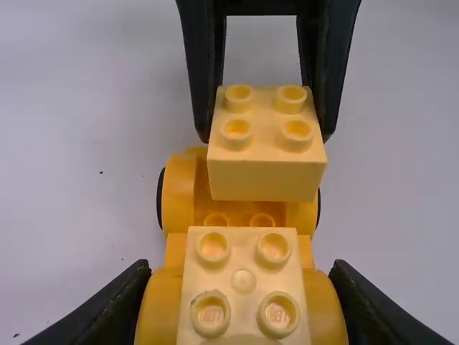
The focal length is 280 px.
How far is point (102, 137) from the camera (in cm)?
14.9
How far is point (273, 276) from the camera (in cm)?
7.3
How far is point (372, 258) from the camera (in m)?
0.117
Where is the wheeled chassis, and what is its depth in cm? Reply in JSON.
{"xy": [237, 211], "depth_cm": 10.6}
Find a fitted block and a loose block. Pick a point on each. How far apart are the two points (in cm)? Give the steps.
Fitted block: pixel (244, 284), depth ≈ 7.2 cm
Loose block: pixel (266, 148), depth ≈ 7.9 cm
Difference in the image plane ≈ 3.6 cm
Depth difference = 7.9 - 7.2 = 0.7 cm
Total distance = sqrt(difference in the image plane^2 + depth difference^2) = sqrt(3.6^2 + 0.7^2) = 3.7 cm
